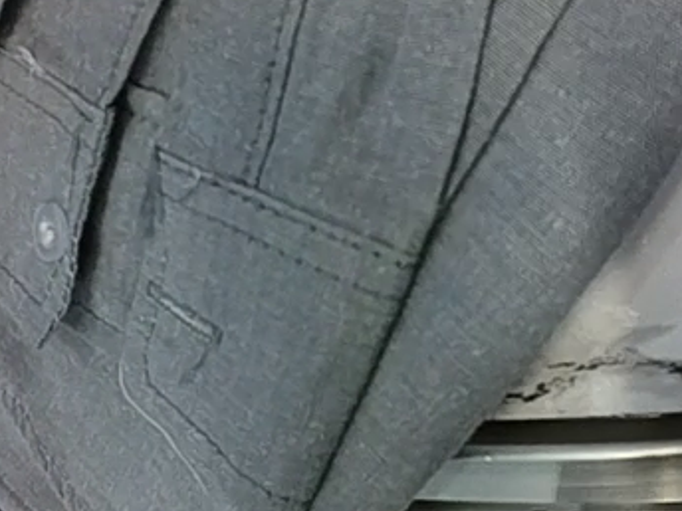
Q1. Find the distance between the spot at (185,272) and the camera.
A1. The z-distance from the camera to the spot at (185,272) is 112 millimeters.

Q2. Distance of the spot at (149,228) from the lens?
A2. Along the camera's viewing axis, the spot at (149,228) is 116 millimeters out.

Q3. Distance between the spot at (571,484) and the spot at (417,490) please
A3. In the real scene, the spot at (571,484) and the spot at (417,490) are separated by 24 millimeters, point to point.

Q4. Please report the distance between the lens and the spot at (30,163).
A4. Measured from the camera, the spot at (30,163) is 126 millimeters away.

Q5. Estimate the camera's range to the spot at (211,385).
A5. Looking through the camera, the spot at (211,385) is about 111 millimeters away.

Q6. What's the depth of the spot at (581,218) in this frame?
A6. From where the picture was taken, the spot at (581,218) is about 80 millimeters away.

